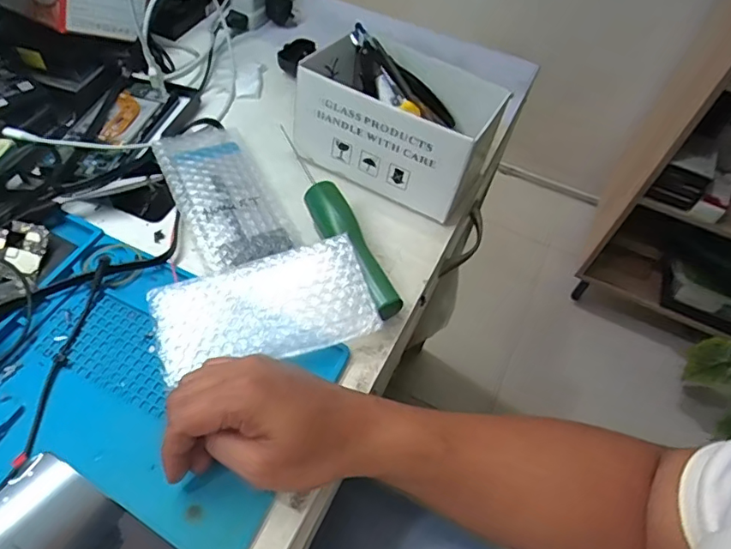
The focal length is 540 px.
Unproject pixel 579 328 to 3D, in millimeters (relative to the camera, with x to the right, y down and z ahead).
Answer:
(532, 134, 1393)

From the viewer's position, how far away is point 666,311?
51.68 inches

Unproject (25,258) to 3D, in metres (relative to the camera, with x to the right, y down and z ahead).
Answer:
(-0.280, -0.013, 0.422)

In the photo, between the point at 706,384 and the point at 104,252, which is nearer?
the point at 104,252

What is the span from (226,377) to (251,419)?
3.0cm

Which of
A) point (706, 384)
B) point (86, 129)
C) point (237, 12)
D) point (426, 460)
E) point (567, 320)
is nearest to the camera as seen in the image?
point (426, 460)

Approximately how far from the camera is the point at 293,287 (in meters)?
0.42

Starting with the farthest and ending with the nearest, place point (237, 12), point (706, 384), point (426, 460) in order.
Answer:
point (706, 384) → point (237, 12) → point (426, 460)

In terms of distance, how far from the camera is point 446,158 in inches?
18.34

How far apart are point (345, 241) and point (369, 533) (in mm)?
291

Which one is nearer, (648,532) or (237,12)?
(648,532)

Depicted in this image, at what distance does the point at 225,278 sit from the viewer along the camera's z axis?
426 mm

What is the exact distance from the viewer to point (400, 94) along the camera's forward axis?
1.722 feet

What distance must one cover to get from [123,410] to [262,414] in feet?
0.43

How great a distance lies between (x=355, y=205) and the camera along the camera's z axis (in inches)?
19.62

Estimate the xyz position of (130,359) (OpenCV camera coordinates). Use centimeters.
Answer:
(-17.9, 6.5, 39.6)

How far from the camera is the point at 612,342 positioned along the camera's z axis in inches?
54.40

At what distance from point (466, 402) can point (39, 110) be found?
39.65 inches

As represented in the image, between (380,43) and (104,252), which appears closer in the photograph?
(104,252)

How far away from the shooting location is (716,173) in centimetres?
105.4

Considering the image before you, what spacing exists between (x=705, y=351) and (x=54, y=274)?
1.25 metres

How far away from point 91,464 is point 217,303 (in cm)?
14.2

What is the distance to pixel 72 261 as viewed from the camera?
436mm
